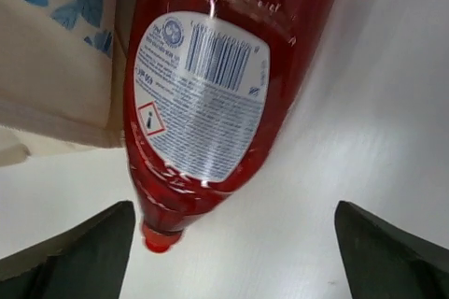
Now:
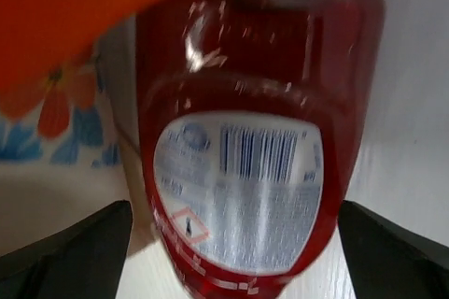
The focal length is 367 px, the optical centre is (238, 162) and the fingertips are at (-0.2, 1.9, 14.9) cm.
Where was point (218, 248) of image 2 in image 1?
[168, 144]
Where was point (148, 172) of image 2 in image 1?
[130, 62]
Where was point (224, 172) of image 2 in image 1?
[188, 70]
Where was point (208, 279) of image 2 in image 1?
[154, 175]
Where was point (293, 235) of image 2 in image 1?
[231, 146]
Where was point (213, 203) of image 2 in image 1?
[173, 99]
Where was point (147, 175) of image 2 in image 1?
[129, 65]
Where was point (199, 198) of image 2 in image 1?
[163, 93]
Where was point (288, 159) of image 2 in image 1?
[239, 69]
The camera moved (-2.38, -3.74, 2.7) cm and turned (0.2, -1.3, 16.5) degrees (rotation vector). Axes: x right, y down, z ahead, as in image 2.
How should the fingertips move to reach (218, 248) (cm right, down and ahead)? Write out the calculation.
In image 1: (168, 144)
Lens distortion: small
Corrected for the turn = (168, 144) rotated by (-0.2, 1.3, -16.5) degrees = (174, 165)
Disparity in y = 165 - 248 = -83 px
Pixels from centre = 165 - 162 = 3 px
Depth = (focal length * move down - pixels from centre * move ahead) / disparity = (367 * (-3.74) - 3 * 2.7) / (-83) = (-1372.58 - 8.1) / (-83) = -1380.68 / (-83) = 16.6 cm
Right of the camera = (x - centre x) * depth / focal length = (218 - 238) * 16.6 / 367 = -0.9 cm
Down from the camera = (y - centre y) * depth / focal length = (248 - 162) * 16.6 / 367 = 3.9 cm
From the fingertips = (right, down, depth) - fingertips = (-0.9, 3.9, 16.6) - (-0.2, 1.9, 14.9) = (-0.7, 2.0, 1.7) cm
Between the fingers? no
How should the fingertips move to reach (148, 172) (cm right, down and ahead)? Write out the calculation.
In image 1: (130, 62)
Lens distortion: small
Corrected for the turn = (130, 62) rotated by (-0.2, 1.3, -16.5) degrees = (115, 97)
Disparity in y = 97 - 172 = -75 px
Pixels from centre = 97 - 162 = -65 px
Depth = (focal length * move down - pixels from centre * move ahead) / disparity = (367 * (-3.74) - (-65) * 2.7) / (-75) = (-1372.58 - (-175.5)) / (-75) = -1197.08 / (-75) = 16.0 cm
Right of the camera = (x - centre x) * depth / focal length = (148 - 238) * 16.0 / 367 = -3.9 cm
Down from the camera = (y - centre y) * depth / focal length = (172 - 162) * 16.0 / 367 = 0.4 cm
From the fingertips = (right, down, depth) - fingertips = (-3.9, 0.4, 16.0) - (-0.2, 1.9, 14.9) = (-3.7, -1.5, 1.1) cm
Between the fingers? no
